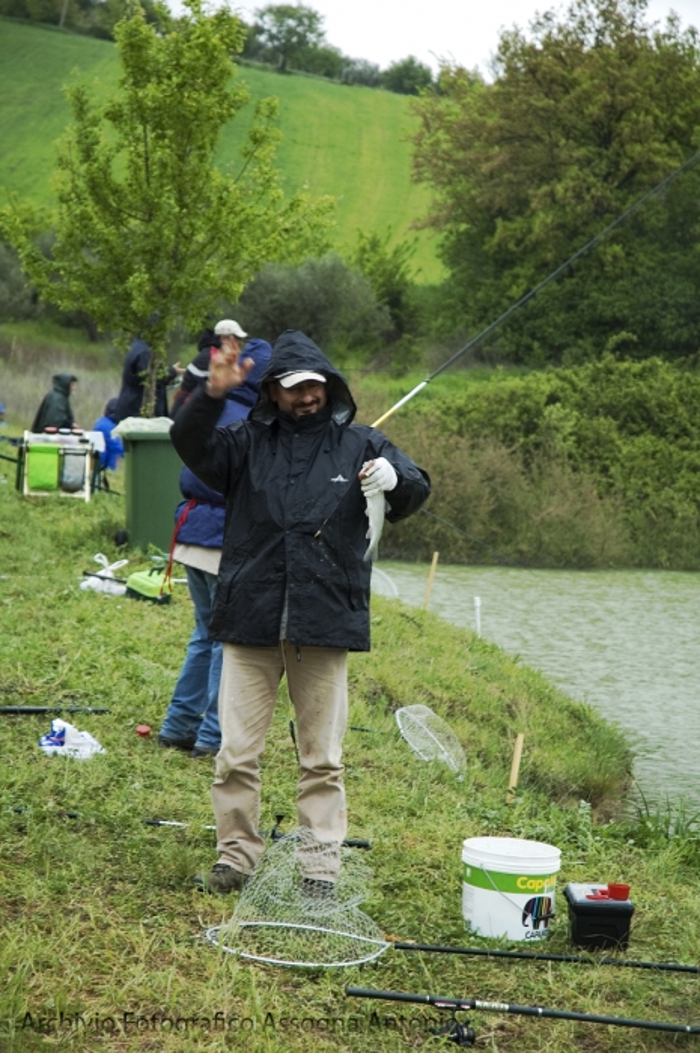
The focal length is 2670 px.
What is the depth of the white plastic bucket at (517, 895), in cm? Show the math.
Endpoints: (511, 837), (511, 940)
True size ≈ 30.3 cm
Apparent size = 940 - 837 = 103 px
Depth = focal length × true size / apparent size = 2670 × 30.3 / 103 = 785.4 cm
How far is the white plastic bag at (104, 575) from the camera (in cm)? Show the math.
Endpoints: (80, 582), (126, 590)
True size ≈ 30.5 cm
Apparent size = √((126 - 80)² + (590 - 582)²) = 47 px
Depth = focal length × true size / apparent size = 2670 × 30.5 / 47 = 1732.7 cm
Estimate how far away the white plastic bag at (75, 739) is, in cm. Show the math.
Endpoints: (50, 724), (104, 752)
True size ≈ 24.3 cm
Apparent size = √((104 - 50)² + (752 - 724)²) = 61 px
Depth = focal length × true size / apparent size = 2670 × 24.3 / 61 = 1063.6 cm
